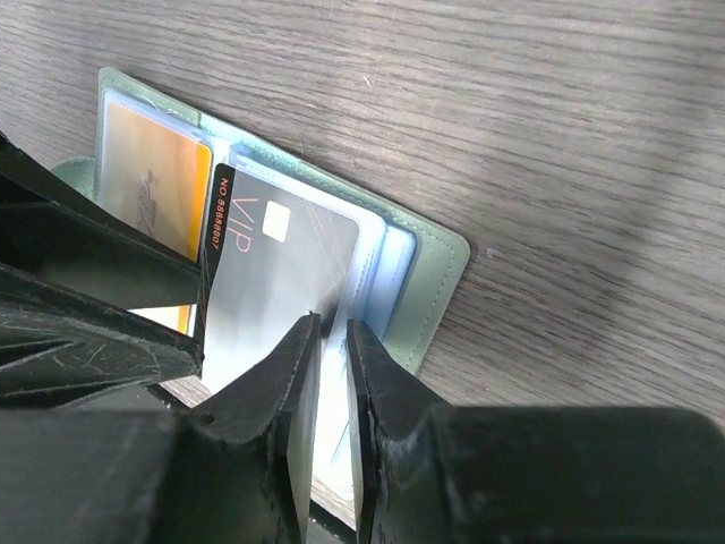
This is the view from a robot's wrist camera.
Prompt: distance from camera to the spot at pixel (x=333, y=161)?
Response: 14.7 cm

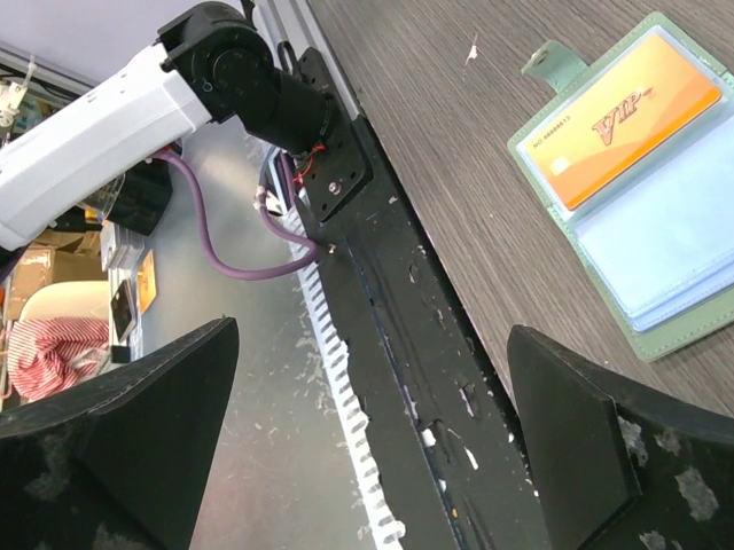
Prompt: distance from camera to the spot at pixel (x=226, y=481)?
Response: 47.2 cm

